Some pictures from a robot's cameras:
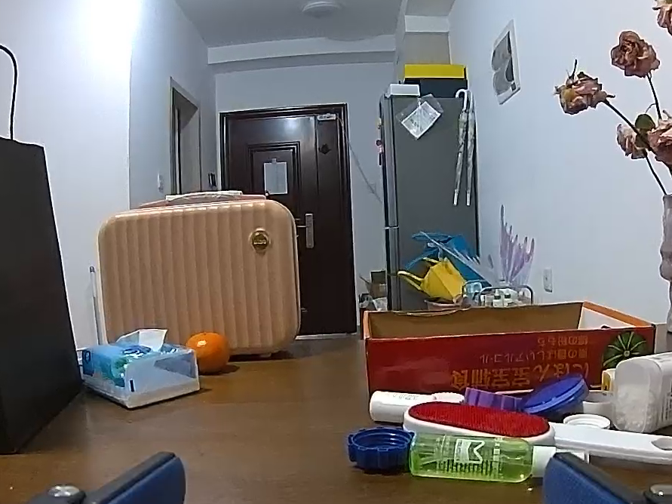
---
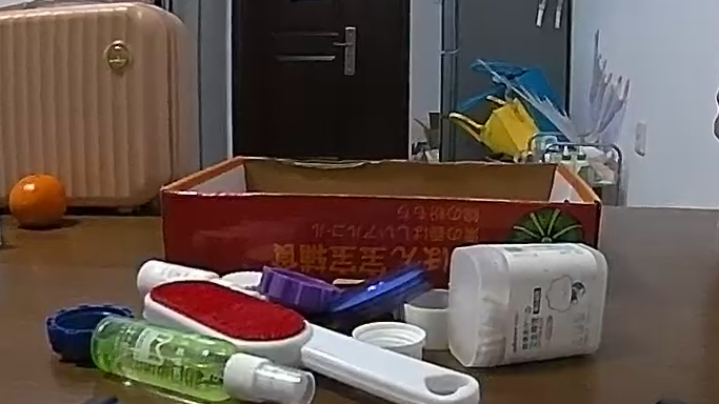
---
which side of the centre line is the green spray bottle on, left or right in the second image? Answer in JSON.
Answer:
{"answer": "left"}
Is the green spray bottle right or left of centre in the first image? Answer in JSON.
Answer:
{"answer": "right"}
